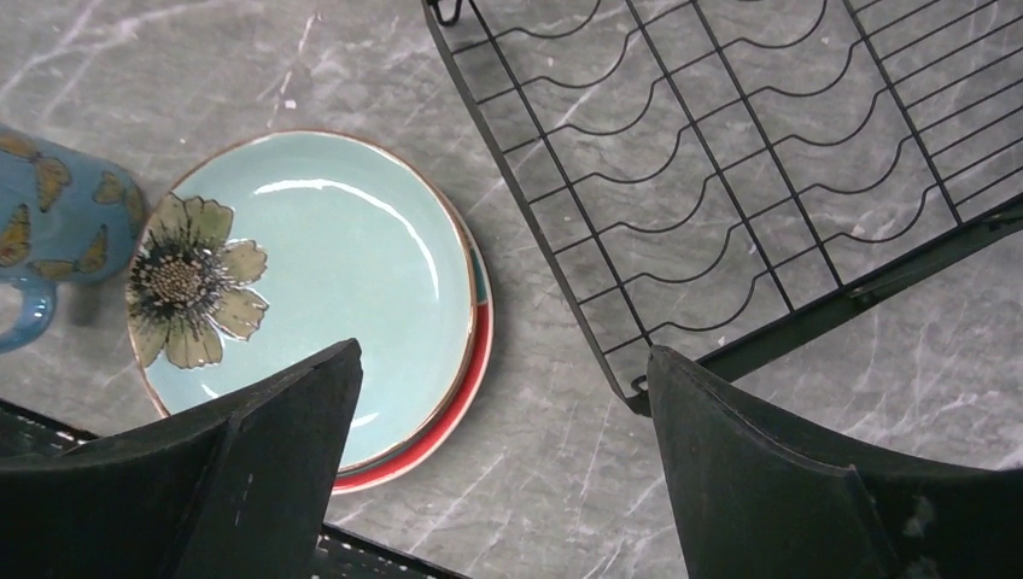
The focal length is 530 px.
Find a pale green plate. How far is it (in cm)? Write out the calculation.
Position in the image: (346, 220)
Opposite edges: (146, 237), (470, 346)
Size in the image = √((470 - 146)² + (346 - 237)²) = 342 px
Actual size ≈ 19.6 cm
Distance = focal length · actual size / size in the image = 530 · 19.6 / 342 = 30.4 cm
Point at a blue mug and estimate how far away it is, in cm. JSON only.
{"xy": [72, 202], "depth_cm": 28.7}
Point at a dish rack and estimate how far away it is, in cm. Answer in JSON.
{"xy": [754, 174], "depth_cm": 35.9}
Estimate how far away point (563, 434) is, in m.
0.355
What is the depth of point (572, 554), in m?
0.355
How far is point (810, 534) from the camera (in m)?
0.064
